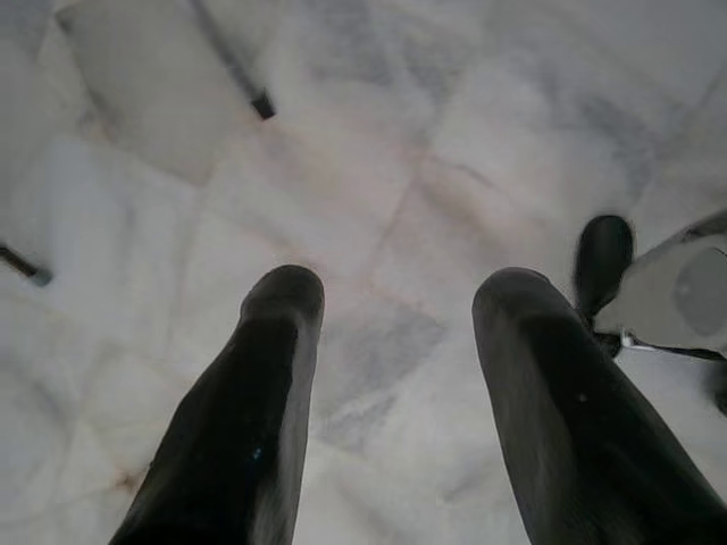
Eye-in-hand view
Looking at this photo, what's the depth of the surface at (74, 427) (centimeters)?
76.8 cm
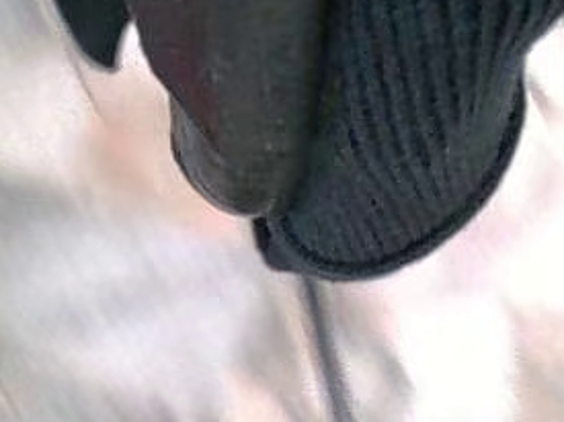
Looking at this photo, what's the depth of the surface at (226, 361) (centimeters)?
106.6 cm
